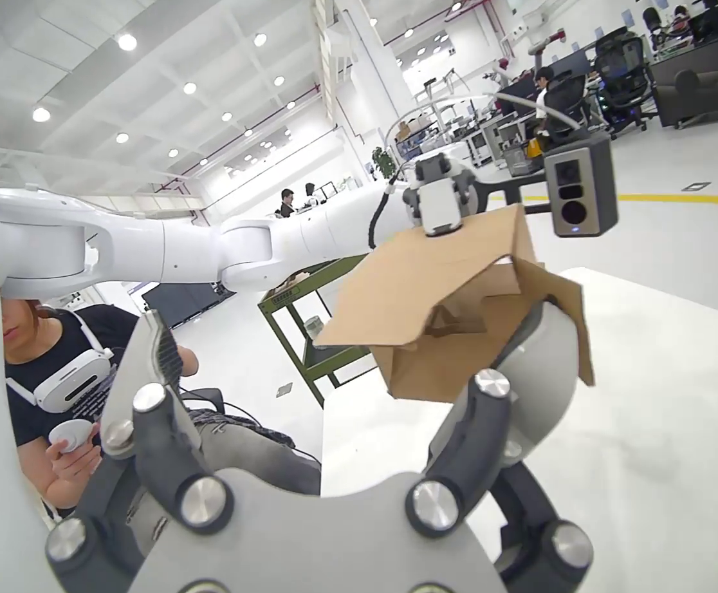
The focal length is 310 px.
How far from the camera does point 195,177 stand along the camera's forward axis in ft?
18.853

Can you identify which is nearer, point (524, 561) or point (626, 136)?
point (524, 561)

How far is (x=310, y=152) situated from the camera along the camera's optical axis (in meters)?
5.966

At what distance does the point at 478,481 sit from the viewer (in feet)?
0.220

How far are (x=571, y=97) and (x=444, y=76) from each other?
3.505 m

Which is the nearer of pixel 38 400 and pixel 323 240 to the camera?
pixel 323 240

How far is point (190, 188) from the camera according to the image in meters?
5.745

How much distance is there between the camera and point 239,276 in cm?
42.8

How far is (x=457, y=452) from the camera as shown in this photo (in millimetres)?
70

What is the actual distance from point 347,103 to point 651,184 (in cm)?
542.5

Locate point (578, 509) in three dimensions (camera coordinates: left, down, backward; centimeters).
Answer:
(-20.9, 20.3, -29.8)

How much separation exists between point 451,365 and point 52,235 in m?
0.428

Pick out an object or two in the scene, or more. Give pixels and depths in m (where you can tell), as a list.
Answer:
- carton (445, 287): 0.126 m
- green cart (307, 346)

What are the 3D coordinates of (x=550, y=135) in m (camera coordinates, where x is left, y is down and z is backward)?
(-2.244, -1.895, -3.711)

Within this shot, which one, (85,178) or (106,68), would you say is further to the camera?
(85,178)

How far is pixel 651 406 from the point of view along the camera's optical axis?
34.2cm

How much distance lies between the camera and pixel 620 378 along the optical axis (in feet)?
1.276

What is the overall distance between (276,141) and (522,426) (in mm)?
6978
